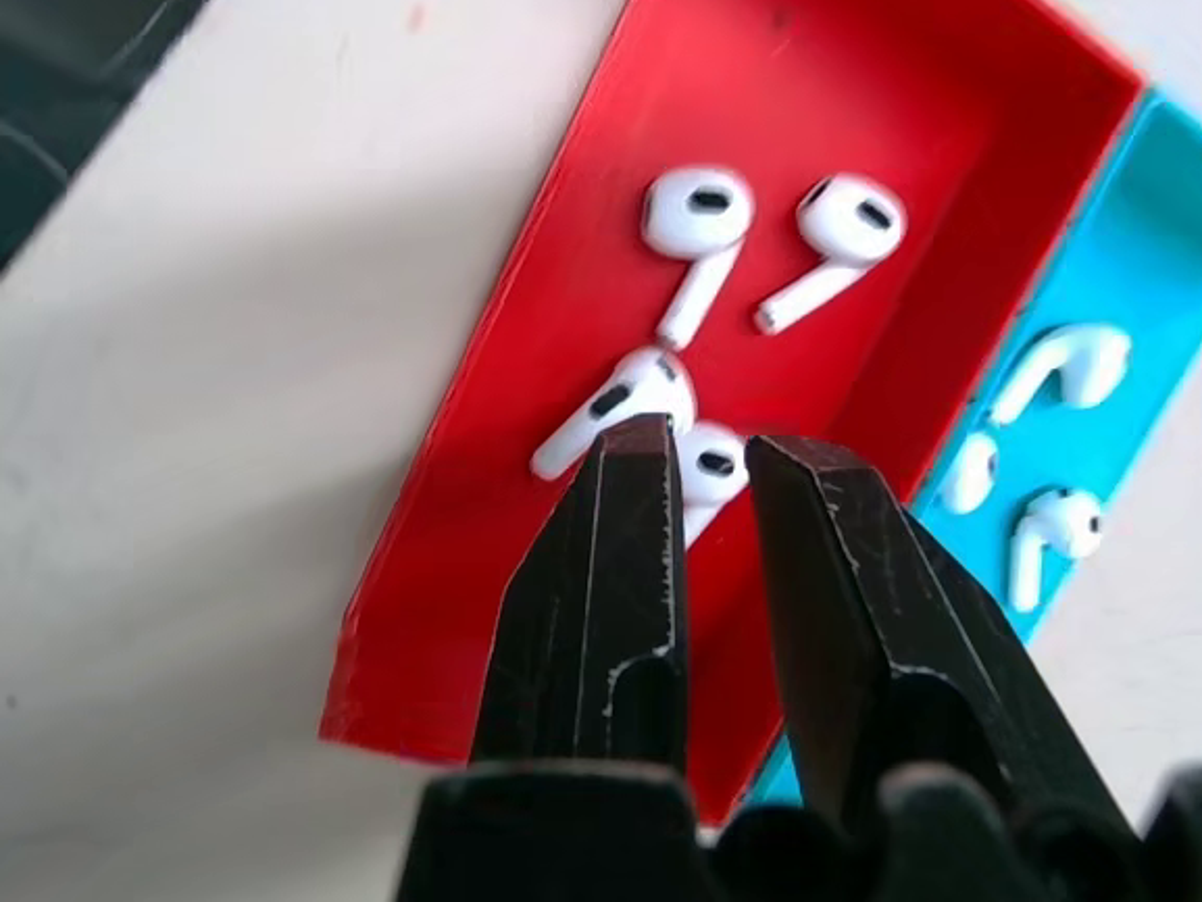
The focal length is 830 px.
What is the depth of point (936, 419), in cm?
14.1
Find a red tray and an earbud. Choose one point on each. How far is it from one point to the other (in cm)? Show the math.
Red tray: pixel (798, 42), depth ≈ 14.3 cm
Earbud: pixel (650, 382), depth ≈ 14.1 cm
Offset across the image ≈ 6.5 cm
Depth offset = 14.3 - 14.1 = 0.2 cm
Distance = √(offset across the image² + depth offset²) = √(6.5² + 0.2²) = 6.5 cm
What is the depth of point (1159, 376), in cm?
18.2
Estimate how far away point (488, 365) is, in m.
0.146
